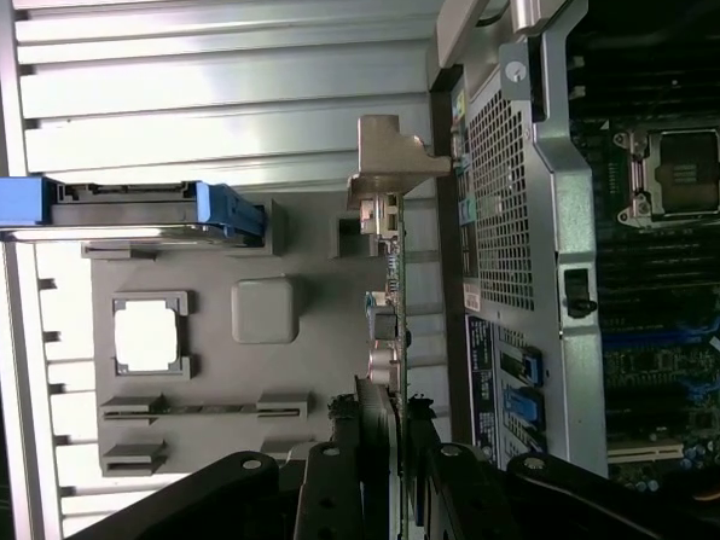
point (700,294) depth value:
34.1 cm
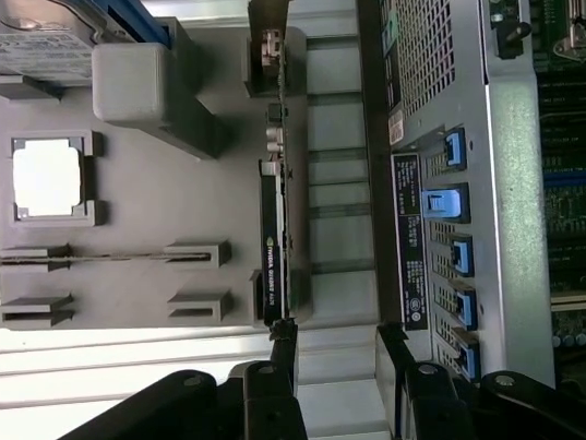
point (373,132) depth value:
28.2 cm
